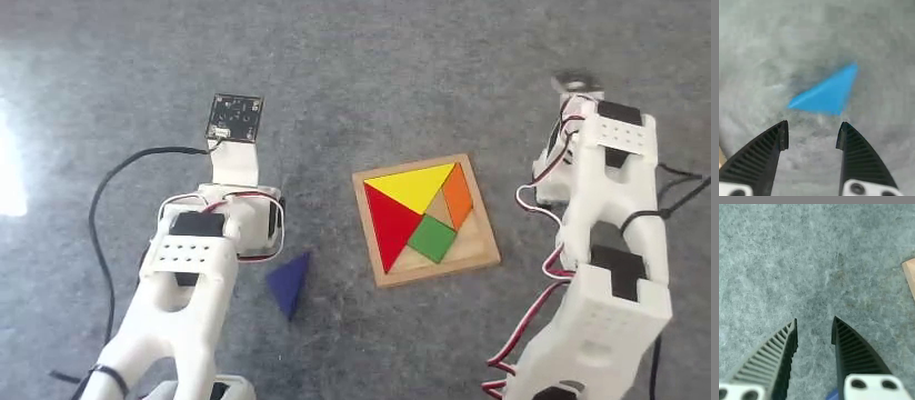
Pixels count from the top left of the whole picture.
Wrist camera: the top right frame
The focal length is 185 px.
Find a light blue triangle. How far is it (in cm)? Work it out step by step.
Position in the image: (827, 94)
Endpoints: (820, 82), (840, 114)
Span in pixels = √((840 − 820)² + (114 − 82)²) = 38 px
True span ≈ 2.4 cm
Depth = focal length × true span / span in pixels = 185 × 2.4 / 38 = 11.7 cm
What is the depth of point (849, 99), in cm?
12.8
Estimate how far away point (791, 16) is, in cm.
10.8
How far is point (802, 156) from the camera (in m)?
0.150
